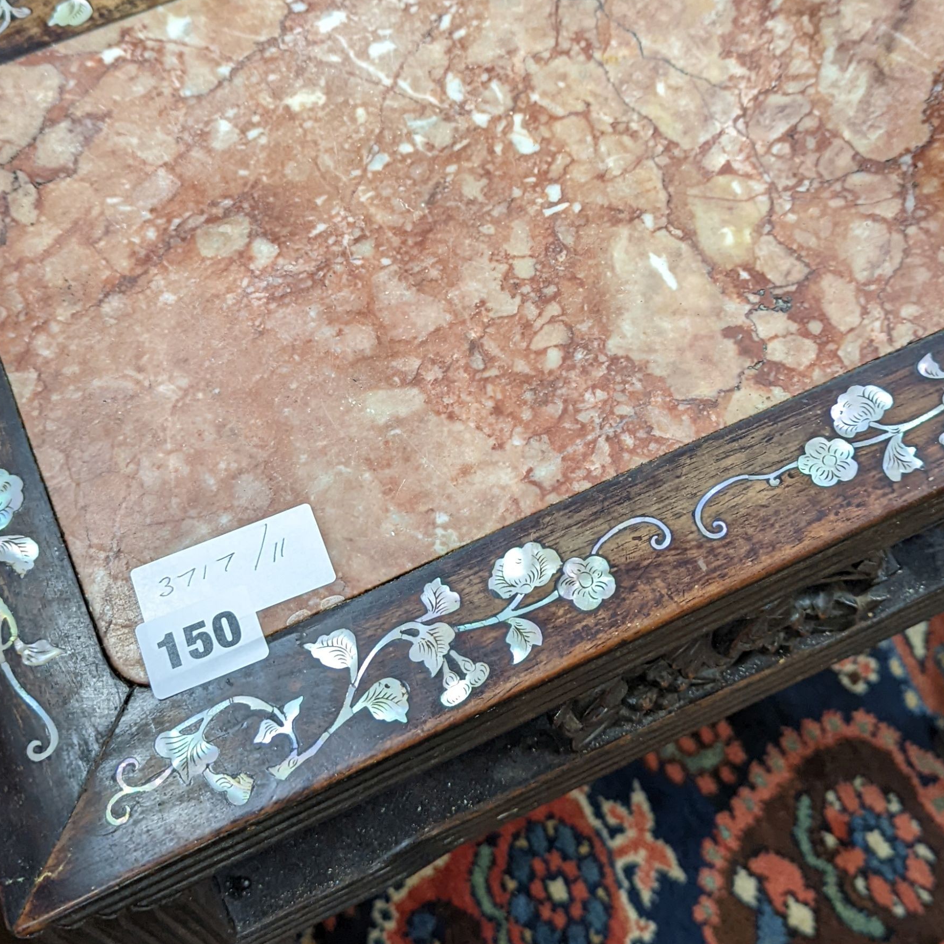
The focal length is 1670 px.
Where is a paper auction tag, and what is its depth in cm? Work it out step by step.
Location: (238, 566)
Endpoints: (136, 592), (323, 545)
Size in pixels = √((323 - 136)² + (592 - 545)²) = 193 px
Physical size ≈ 6.0 cm
Distance from the camera = focal length · physical size / size in pixels = 1670 · 6.0 / 193 = 51.9 cm
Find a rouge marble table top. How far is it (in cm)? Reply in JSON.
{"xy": [509, 190], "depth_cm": 58.3}
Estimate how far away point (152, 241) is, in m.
0.579
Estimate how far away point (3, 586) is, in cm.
52.0
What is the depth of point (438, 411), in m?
0.546
